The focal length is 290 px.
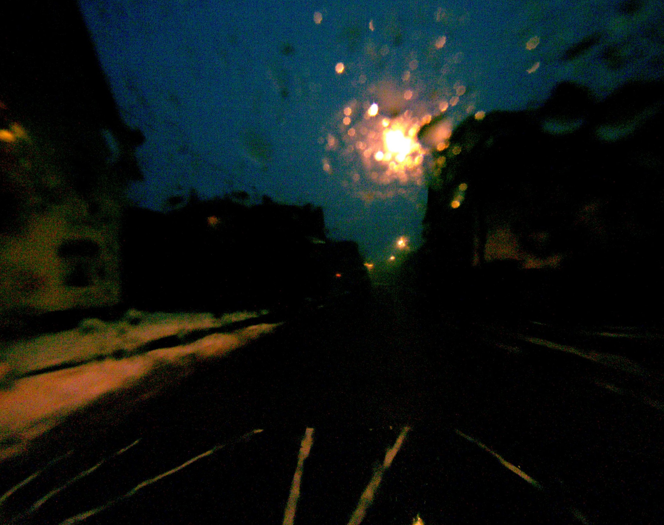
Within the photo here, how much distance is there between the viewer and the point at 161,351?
5.96 m

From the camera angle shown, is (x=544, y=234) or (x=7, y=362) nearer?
(x=7, y=362)

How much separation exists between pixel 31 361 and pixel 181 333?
3191mm

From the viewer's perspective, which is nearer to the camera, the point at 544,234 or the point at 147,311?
the point at 147,311

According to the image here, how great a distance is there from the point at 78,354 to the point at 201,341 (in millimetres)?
2524

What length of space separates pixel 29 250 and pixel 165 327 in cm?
360

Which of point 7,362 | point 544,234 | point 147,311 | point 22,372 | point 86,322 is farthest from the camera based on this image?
point 544,234

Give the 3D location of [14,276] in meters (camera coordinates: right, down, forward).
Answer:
(-7.17, 0.33, 5.80)

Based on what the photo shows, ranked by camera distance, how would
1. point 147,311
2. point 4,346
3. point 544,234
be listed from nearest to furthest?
point 4,346 → point 147,311 → point 544,234

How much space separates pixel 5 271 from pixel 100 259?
10.3ft

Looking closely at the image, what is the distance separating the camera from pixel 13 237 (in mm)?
4617

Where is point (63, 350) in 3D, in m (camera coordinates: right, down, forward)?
(-5.59, 1.80, 5.29)

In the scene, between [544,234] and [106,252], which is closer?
[106,252]

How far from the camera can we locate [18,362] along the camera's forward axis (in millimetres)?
4477

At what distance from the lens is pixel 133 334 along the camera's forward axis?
683 centimetres

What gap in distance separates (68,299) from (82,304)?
575mm

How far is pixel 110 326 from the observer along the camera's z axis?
8857mm

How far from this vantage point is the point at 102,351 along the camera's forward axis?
534cm

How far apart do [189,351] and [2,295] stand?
13.7 ft

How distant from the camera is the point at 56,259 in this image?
6958 millimetres

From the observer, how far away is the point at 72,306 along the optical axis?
7.47 metres

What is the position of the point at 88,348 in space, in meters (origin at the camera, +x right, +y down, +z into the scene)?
(-5.10, 1.79, 5.39)

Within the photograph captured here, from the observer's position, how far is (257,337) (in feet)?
27.1
